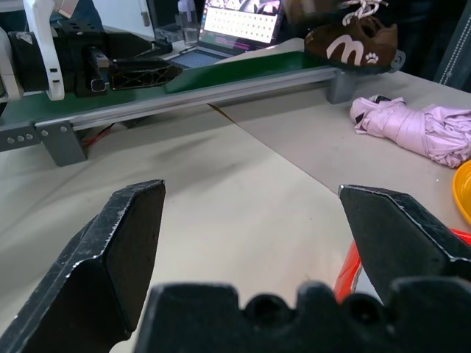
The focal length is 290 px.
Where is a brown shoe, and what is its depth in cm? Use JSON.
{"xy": [362, 45], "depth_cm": 42.4}
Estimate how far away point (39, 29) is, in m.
0.22
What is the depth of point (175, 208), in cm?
34.4
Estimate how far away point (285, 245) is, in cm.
29.7
